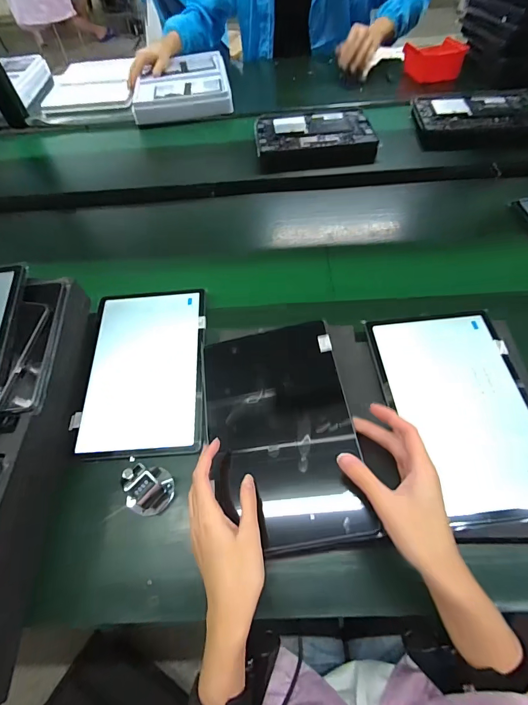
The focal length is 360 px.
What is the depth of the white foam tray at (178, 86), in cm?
98.6
